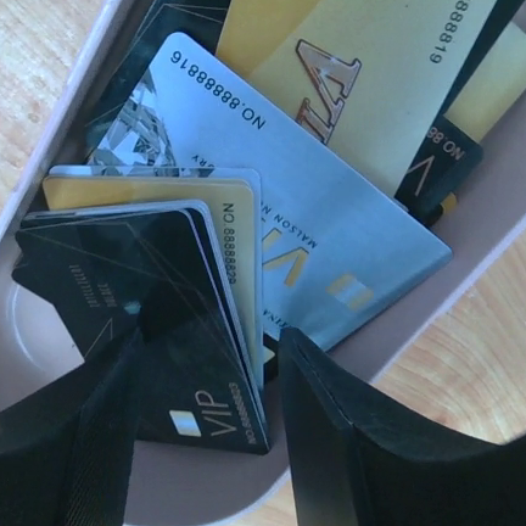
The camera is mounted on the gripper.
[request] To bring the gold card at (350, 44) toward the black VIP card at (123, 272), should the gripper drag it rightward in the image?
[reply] no
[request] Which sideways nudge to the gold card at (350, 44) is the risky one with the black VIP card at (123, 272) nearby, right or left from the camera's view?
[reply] left
